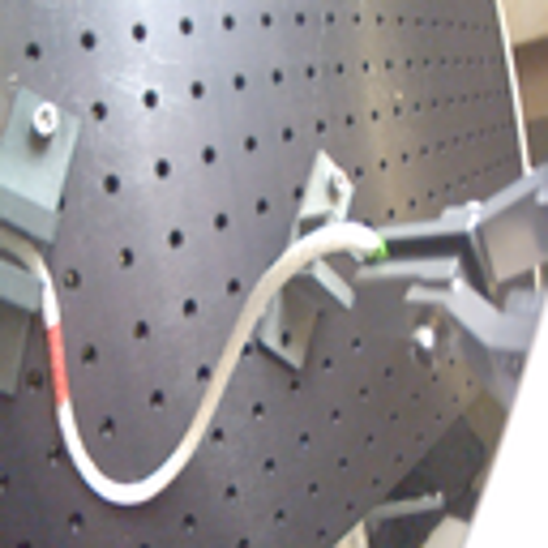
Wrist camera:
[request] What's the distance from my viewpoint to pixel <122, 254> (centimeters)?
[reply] 19.6 cm
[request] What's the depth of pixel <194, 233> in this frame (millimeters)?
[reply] 203 mm
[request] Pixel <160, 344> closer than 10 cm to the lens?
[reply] no
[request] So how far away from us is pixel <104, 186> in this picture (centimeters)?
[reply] 19.5 cm
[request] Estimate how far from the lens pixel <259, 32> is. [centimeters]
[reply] 22.4 cm
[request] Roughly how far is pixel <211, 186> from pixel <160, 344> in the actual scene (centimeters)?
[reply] 6.0 cm
